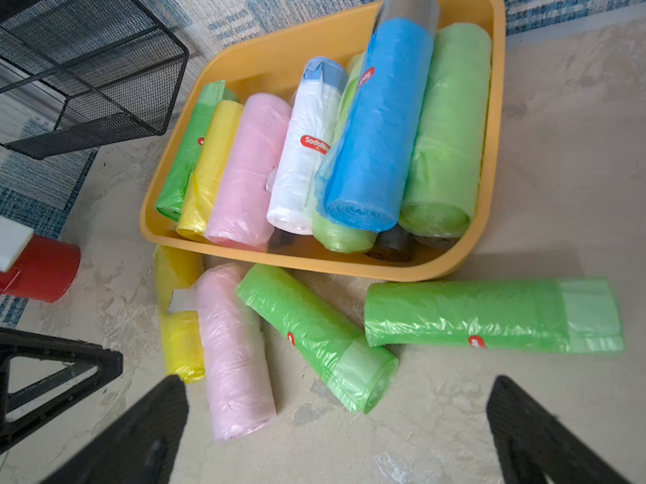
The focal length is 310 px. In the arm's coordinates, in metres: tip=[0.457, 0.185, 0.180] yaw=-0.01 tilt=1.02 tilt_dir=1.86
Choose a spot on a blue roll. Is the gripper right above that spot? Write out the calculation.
Blue roll: at (379, 126)
Where the gripper would land: (434, 401)
Offset right in the picture ≈ 0.009 m, ignoring height (the point only appears left of the landing spot because of the viewpoint)
Offset up in the picture ≈ 0.132 m
Picture right, in the arm's axes = (cos(yaw), sin(yaw)) = (cos(-0.01), sin(-0.01)) = (1.000, -0.010)
Picture up, in the arm's axes = (-sin(yaw), cos(yaw)) = (0.010, 1.000)
Move = offset right × picture right + offset up × picture up = 0.009 × (1.000, -0.010) + 0.132 × (0.010, 1.000) = (0.010, 0.132) m
New position = tip + move = (0.457, 0.185) + (0.010, 0.132) = (0.467, 0.317) m
Length of the move = √(0.010² + 0.132²) = 0.132 m
Lined up (within 0.02 m)? 0.132 ≥ 0.02, so no
